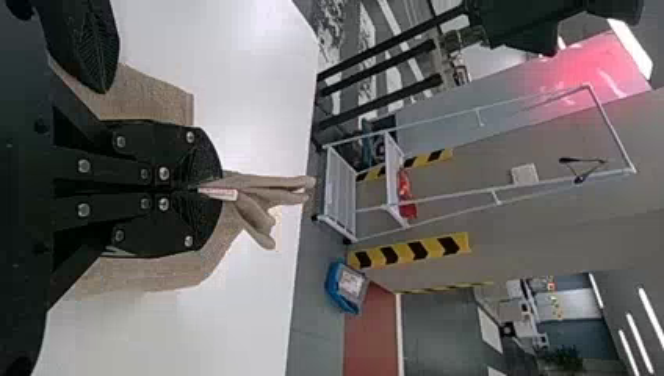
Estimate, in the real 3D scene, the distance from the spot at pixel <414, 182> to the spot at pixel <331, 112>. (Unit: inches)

The distance is about 33.0 in.

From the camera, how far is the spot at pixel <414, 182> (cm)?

The depth is 229.9 cm.

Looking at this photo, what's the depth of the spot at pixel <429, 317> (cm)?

It's about 357.1 cm away.

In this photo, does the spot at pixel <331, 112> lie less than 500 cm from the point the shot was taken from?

Yes

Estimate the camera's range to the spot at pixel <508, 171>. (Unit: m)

That's 1.982 m.

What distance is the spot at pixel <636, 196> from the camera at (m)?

Around 1.585 m.

